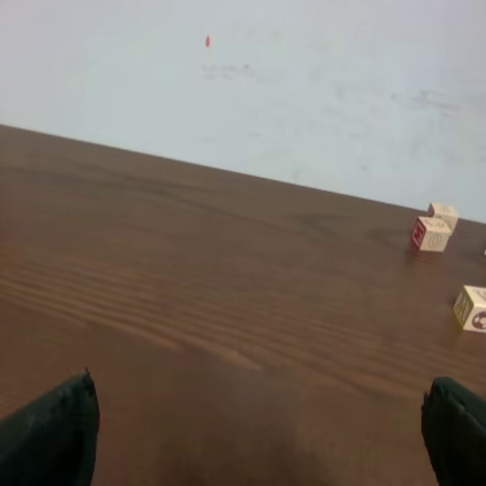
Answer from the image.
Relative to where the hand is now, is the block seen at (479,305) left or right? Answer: right
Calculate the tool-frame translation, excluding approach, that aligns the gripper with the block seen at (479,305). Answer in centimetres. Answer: right 18.9 centimeters, then down 14.3 centimeters
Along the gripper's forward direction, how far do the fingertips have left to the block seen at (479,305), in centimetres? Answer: 24.6 centimeters
